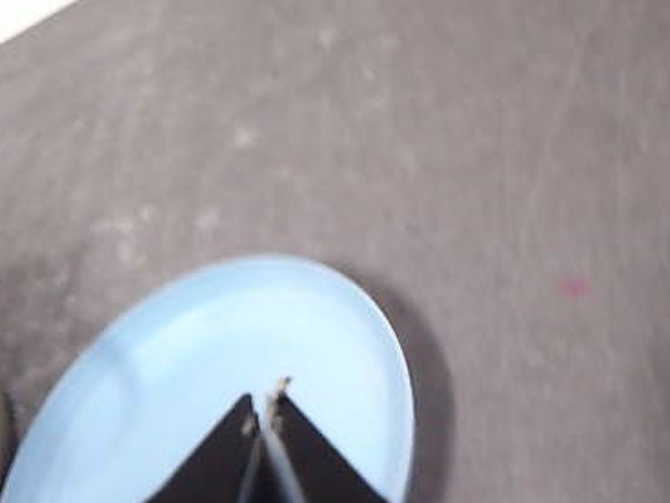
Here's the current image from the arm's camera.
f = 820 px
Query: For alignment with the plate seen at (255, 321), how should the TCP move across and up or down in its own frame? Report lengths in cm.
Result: left: 0.3, down: 9.8
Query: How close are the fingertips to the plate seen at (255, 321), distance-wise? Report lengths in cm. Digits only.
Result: 25.7
